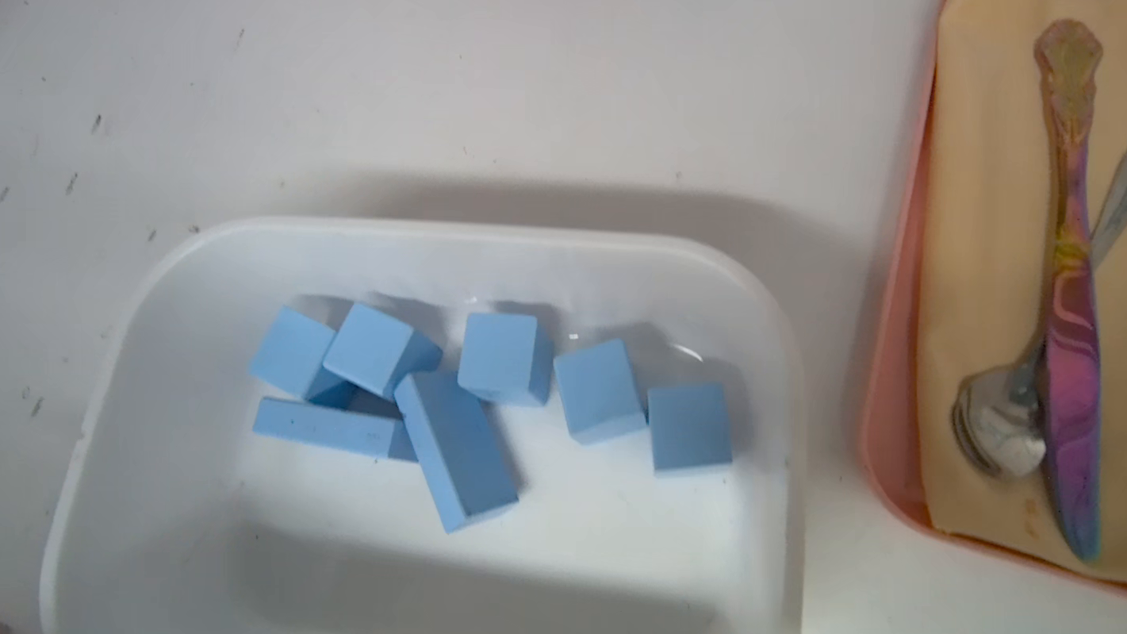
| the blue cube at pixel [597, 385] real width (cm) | 2.9 |
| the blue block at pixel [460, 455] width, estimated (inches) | 1.2 |
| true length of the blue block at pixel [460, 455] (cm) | 6.0 |
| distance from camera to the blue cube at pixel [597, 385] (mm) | 209 |
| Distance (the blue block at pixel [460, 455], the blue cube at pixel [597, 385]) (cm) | 6.1 |
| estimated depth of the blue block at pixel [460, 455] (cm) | 21.3 |
